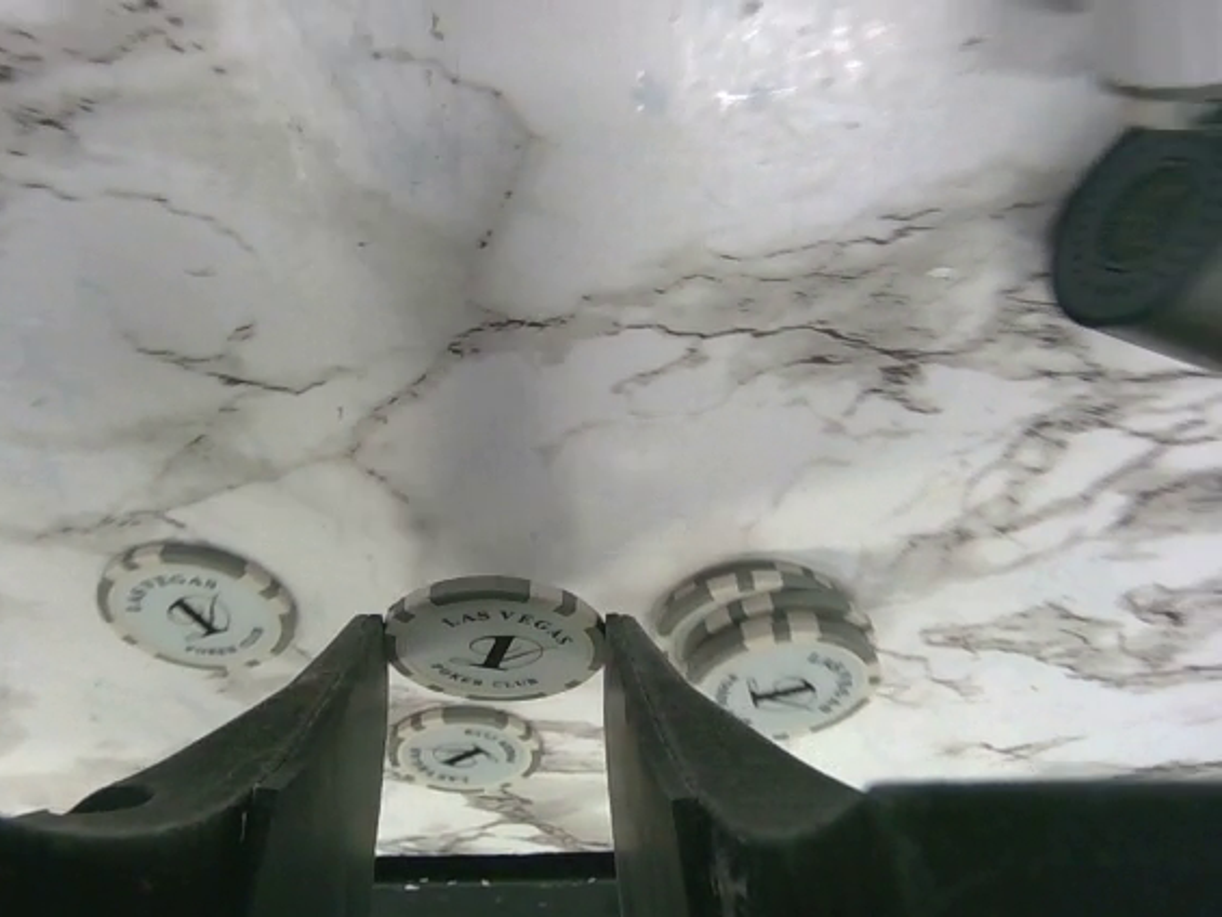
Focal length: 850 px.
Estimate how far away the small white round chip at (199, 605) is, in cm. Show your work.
True size ≈ 3.9 cm
Endpoints: (98, 588), (294, 621)
Size in pixels = sqrt((294 - 98)^2 + (621 - 588)^2) = 199 px
Depth = focal length * true size / size in pixels = 850 * 3.9 / 199 = 16.7 cm
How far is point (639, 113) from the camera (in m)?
0.107
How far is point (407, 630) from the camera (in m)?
0.144
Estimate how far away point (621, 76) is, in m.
0.104
